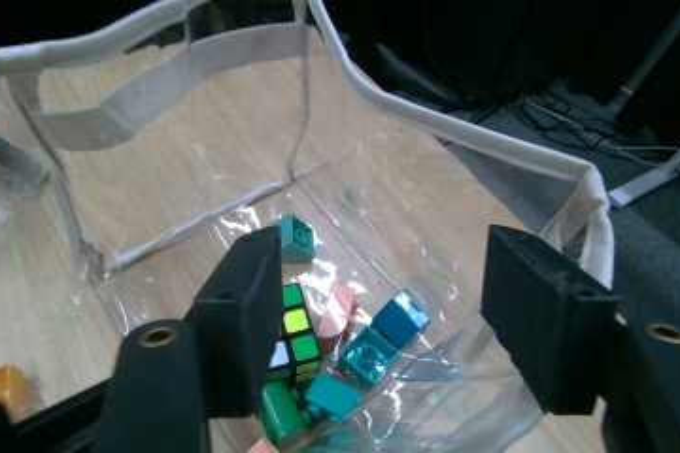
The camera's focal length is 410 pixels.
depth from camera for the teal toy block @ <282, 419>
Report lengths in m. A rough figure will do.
0.24 m
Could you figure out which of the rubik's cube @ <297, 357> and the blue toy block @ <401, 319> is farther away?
The blue toy block
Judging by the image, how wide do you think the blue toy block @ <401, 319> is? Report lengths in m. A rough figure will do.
0.04 m
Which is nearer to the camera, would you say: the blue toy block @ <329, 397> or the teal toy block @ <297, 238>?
The blue toy block
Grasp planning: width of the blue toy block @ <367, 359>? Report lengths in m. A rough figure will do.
0.03 m
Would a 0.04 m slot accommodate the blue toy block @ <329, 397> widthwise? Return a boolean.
True
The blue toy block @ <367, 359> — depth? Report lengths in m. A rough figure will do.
0.30 m
